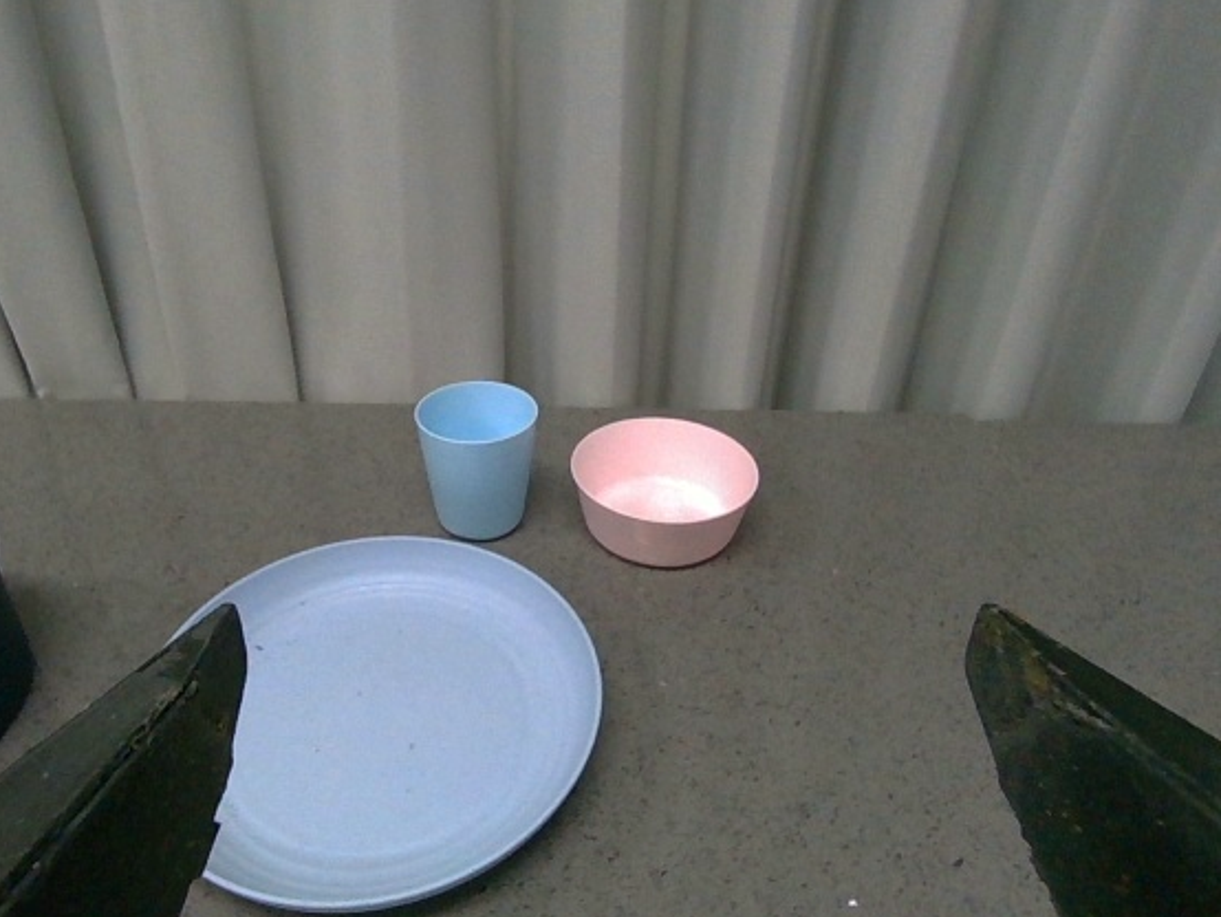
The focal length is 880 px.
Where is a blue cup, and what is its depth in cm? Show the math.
Location: (474, 424)
Edges: (424, 460), (532, 460)
Size in the image = 532 − 424 = 108 px
Real size ≈ 6.7 cm
Distance from the camera = focal length × real size ÷ size in the image = 880 × 6.7 ÷ 108 = 54.6 cm
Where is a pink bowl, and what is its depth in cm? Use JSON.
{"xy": [664, 486], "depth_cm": 61.2}
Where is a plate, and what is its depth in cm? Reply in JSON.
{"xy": [424, 693], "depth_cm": 45.1}
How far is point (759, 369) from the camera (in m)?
0.718
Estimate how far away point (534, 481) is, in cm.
63.0
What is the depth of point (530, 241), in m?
0.687
